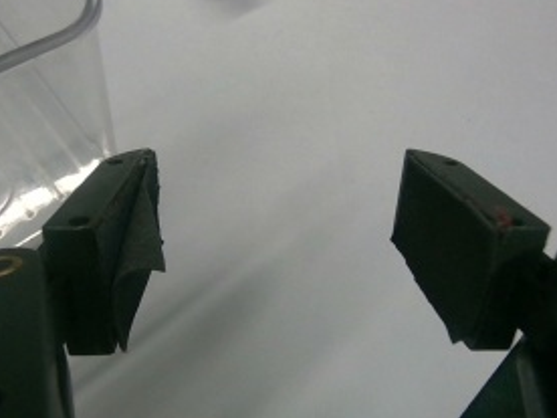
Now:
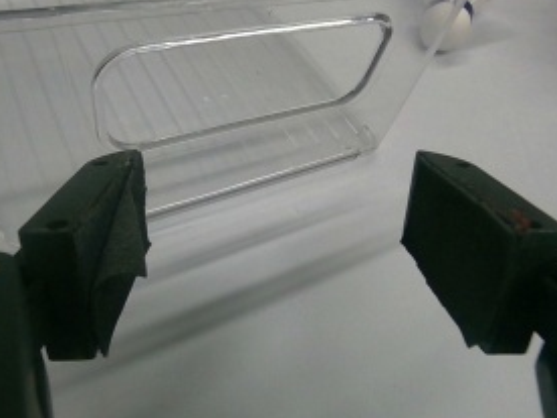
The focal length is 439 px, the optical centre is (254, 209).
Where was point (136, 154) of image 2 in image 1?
on the gripper
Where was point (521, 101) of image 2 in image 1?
[342, 47]
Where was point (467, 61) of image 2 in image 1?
out of view
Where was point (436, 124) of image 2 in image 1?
[218, 117]
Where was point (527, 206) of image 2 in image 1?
on the gripper
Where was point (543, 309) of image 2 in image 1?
on the gripper
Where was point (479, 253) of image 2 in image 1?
on the gripper
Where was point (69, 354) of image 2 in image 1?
on the gripper
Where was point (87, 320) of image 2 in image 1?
on the gripper
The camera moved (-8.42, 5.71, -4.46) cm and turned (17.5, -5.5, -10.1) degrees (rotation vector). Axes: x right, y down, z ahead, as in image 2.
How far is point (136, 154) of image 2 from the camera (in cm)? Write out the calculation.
Match in image 1: it moves with the camera, so can't triangulate
Depth ≈ 10.1 cm
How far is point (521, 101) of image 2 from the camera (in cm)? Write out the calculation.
Match in image 1: (342, 47)
Lens distortion: small
Without the rotation = (342, 47) rotated by (-17.5, 5.5, 10.1) degrees = (395, 206)
Shift in x = 395 − 521 = -126 px
Pixels from centre = 395 − 254 = 141 px
Depth = (focal length × move right − pixels from centre × move ahead) / shift = (439 × (-8.42) − 141 × (-4.46)) / (-126) = (-3696.38 − (-628.86)) / (-126) = -3067.52 / (-126) = 24.3 cm
